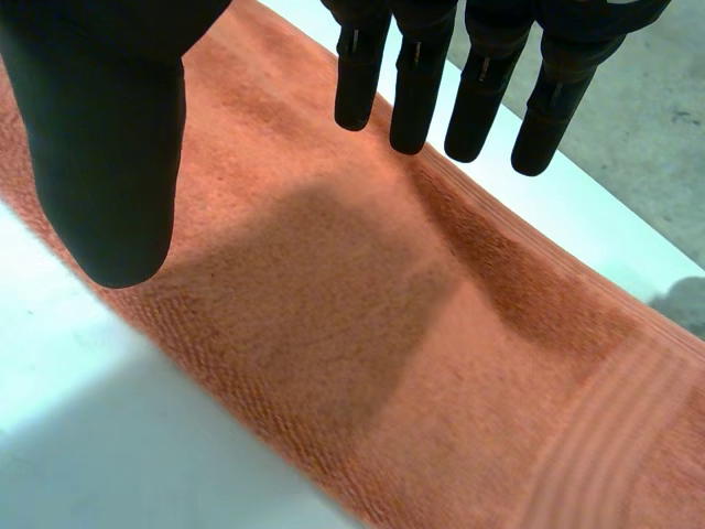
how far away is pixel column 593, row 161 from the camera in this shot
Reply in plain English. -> Around 548 mm.
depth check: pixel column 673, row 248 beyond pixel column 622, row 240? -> yep
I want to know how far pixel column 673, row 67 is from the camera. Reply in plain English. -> The camera is 457 mm from pixel column 673, row 67.
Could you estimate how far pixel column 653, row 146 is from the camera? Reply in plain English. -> It's roughly 507 mm from the lens.
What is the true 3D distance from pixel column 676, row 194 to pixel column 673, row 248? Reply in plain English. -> Best guess: 65 mm.
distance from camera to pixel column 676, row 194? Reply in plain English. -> Pixel column 676, row 194 sits about 519 mm away.
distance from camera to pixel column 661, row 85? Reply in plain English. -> I'd estimate 470 mm.
